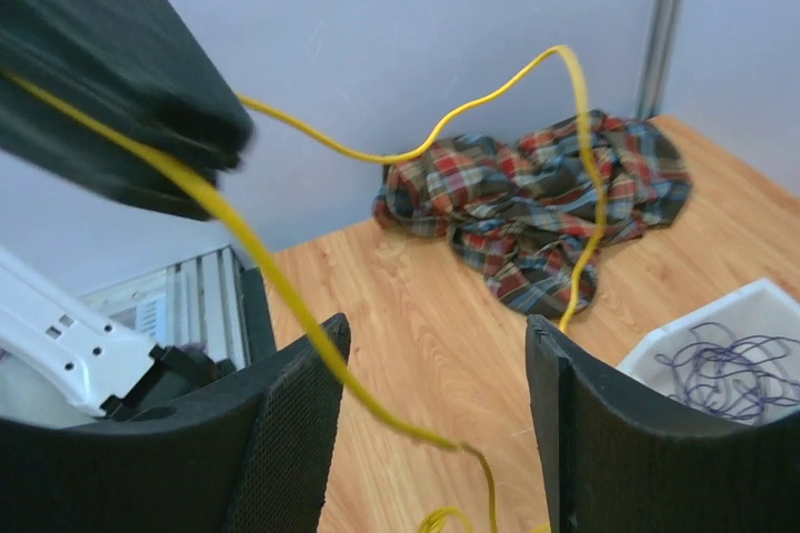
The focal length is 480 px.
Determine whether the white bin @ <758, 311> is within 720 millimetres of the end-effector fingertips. Yes
